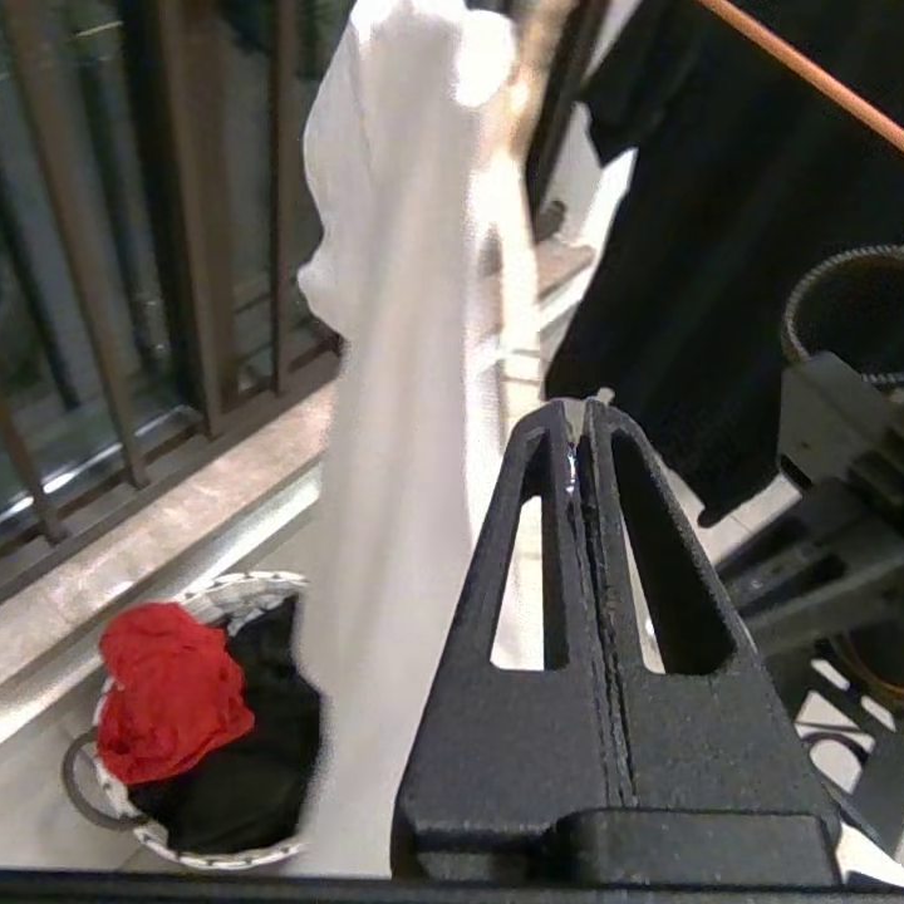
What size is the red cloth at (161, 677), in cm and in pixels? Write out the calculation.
Actual size ≈ 20.4 cm
Endpoints: (143, 606), (185, 771)
Apparent size = √((185 − 143)² + (771 − 606)²) = 170 px
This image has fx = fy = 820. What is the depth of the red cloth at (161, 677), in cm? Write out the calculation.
Depth = focal length × actual size / apparent size = 820 × 20.4 / 170 = 98.4 cm
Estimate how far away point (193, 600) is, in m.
1.064
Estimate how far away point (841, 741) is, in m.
0.646
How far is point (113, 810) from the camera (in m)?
0.974
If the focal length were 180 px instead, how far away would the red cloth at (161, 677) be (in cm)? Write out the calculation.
Depth = focal length × actual size / apparent size = 180 × 20.4 / 170 = 21.6 cm
